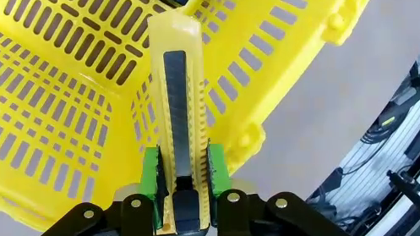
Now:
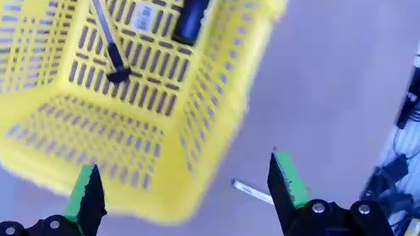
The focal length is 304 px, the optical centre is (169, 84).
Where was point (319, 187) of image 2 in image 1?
[262, 191]
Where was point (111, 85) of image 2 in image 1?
[57, 30]
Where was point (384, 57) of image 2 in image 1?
[369, 81]
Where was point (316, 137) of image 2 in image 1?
[276, 142]
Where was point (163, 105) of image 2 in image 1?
[117, 71]
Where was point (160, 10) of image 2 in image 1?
out of view
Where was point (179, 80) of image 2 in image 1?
[145, 45]
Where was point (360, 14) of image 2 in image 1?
[364, 29]
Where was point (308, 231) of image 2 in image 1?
on the gripper
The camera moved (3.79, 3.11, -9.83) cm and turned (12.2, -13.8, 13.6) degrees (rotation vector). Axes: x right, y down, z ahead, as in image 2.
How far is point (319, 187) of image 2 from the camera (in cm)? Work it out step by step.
Same point in image 1: (262, 191)
Lens distortion: too large to triangulate
Depth ≈ 45.9 cm
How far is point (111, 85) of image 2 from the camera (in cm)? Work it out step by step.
Same point in image 1: (57, 30)
Lens distortion: too large to triangulate
Depth ≈ 44.2 cm
